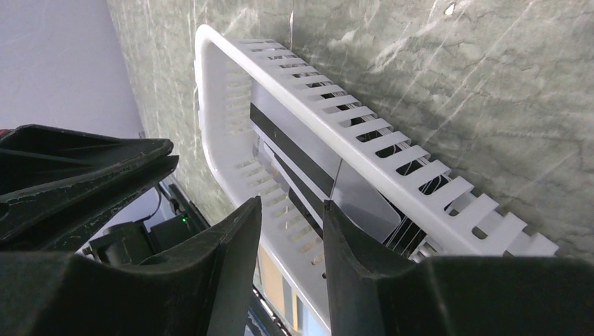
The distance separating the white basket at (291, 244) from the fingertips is 44 mm.
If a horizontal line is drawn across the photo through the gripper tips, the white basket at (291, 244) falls below it.
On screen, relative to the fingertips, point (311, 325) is lower.
